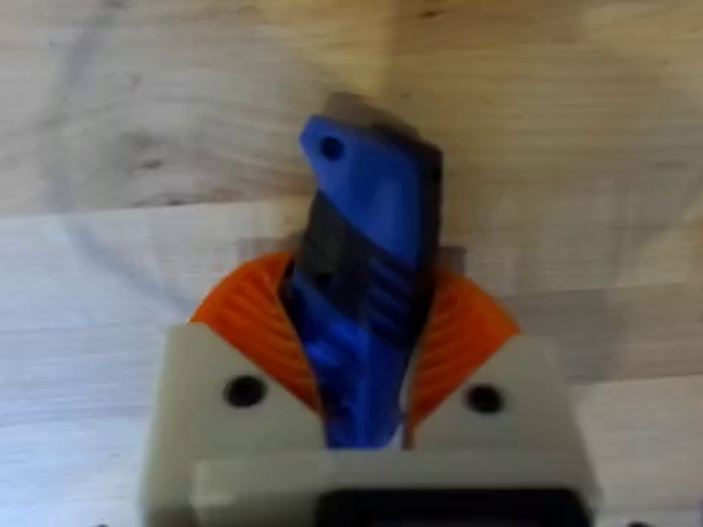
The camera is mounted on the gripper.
Prompt: When you look at this picture and think about how far things are from the camera, which would you say is nearer, pixel 681,385 or pixel 18,119?
Response: pixel 18,119

Prompt: Camera-to-pixel 109,401 range? (in centimetres) Just the number.
Response: 22.7

Prompt: What's the straight distance from pixel 577,334 over to pixel 18,119? (in centimetres) Just the number.
Response: 22.3

Prompt: Distance to pixel 103,393 exceeds distance to pixel 68,122 by how much? (in centimetres) Just the number.
Response: 4.5

